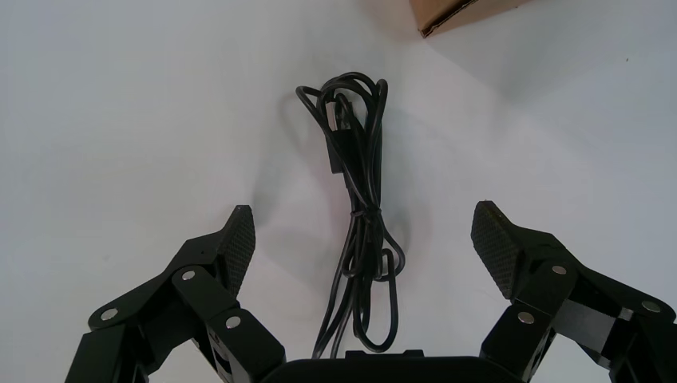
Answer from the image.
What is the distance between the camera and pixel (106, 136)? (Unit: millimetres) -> 156 millimetres.
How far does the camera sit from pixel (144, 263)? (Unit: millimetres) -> 168 millimetres.
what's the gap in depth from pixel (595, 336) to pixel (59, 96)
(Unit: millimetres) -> 54 millimetres.
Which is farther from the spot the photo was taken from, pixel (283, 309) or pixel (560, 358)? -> Pixel (560, 358).
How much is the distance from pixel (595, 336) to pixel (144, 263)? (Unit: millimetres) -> 181 millimetres.
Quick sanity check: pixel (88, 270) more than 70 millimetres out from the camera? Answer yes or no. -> Yes.
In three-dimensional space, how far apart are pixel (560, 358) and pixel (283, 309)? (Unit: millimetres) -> 193 millimetres.
